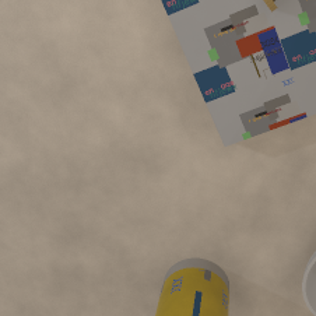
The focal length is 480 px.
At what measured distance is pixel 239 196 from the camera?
43.0 cm

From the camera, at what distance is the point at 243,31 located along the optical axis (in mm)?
356

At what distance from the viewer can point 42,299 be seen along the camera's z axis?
0.512m

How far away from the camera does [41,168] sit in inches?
17.78
